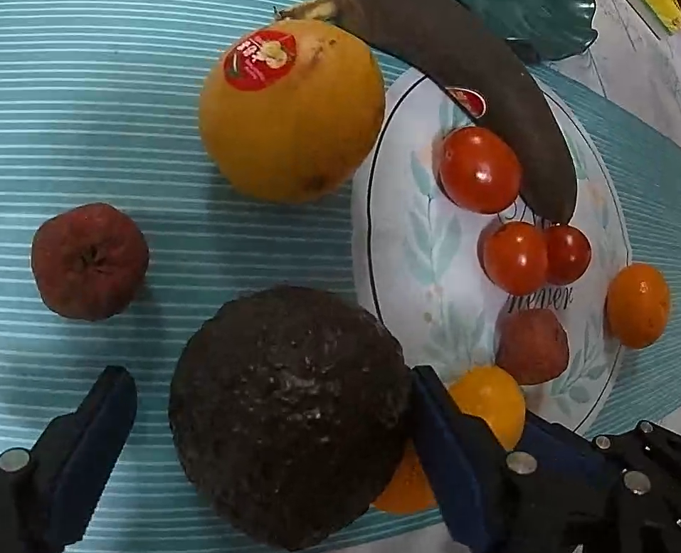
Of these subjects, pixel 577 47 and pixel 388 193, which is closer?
pixel 388 193

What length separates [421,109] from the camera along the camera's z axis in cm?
17.6

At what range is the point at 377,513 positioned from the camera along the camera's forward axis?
0.149m

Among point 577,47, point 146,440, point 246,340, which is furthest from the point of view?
point 577,47

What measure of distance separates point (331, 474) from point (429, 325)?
86 mm

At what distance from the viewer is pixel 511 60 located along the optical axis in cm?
16.2

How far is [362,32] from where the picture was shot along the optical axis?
0.157m

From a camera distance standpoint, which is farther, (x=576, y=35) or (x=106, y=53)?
(x=576, y=35)

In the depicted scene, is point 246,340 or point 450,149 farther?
point 450,149

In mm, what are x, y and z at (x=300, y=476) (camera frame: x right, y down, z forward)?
(-7, 43, 87)

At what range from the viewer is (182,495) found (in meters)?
0.121

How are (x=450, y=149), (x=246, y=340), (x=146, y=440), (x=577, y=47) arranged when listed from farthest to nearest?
(x=577, y=47)
(x=450, y=149)
(x=146, y=440)
(x=246, y=340)

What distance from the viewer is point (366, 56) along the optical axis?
10.6 centimetres

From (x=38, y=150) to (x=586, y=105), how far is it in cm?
30.0

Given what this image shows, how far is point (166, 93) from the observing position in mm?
132

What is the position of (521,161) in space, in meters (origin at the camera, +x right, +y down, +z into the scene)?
(0.080, -0.048, 0.175)

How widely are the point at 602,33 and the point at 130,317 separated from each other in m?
0.400

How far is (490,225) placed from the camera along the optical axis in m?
0.184

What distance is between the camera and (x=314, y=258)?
0.485 feet

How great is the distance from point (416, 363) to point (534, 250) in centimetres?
6.5

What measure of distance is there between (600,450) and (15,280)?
0.215 meters

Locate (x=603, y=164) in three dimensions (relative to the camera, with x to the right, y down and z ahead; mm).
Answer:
(172, -68, 239)

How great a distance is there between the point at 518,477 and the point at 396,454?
3.9 centimetres
